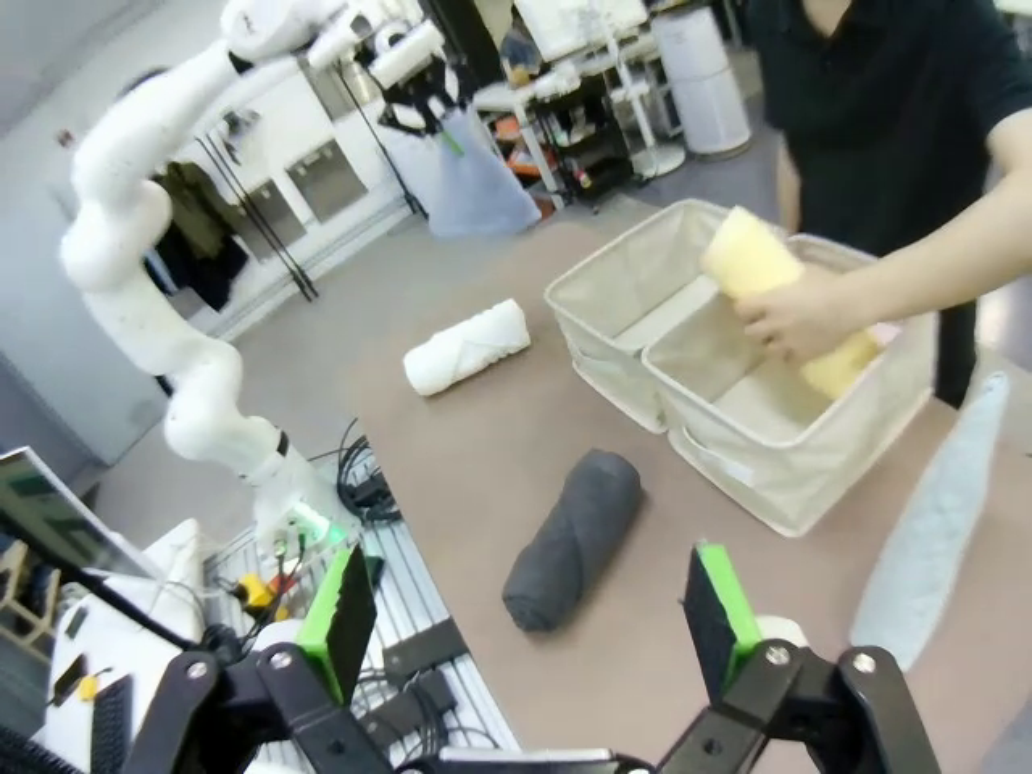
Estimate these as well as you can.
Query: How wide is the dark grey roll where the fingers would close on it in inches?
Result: 3.2 inches.
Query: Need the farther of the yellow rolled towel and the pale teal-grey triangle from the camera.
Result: The yellow rolled towel.
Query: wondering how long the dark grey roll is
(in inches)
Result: 8.3 inches.
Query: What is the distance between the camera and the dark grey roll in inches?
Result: 22.8 inches.
